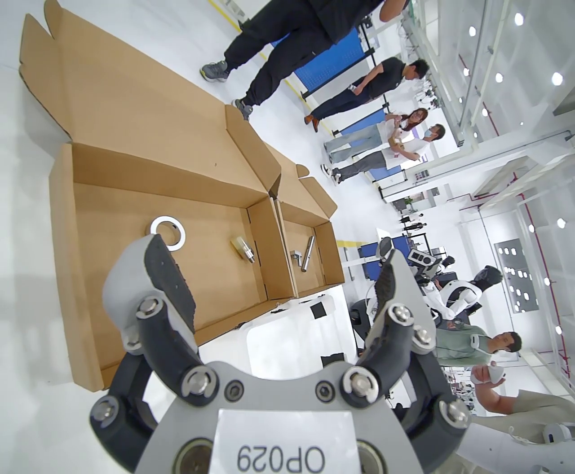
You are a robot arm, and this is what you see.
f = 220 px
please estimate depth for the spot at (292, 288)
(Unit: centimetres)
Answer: 41.6 cm
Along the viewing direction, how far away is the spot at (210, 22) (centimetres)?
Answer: 186.3 cm
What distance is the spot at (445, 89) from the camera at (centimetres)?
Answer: 385.6 cm
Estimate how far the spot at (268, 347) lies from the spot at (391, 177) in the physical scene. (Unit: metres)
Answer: 5.949 m
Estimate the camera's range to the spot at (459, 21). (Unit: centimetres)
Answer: 311.7 cm
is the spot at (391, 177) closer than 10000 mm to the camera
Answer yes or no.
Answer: Yes
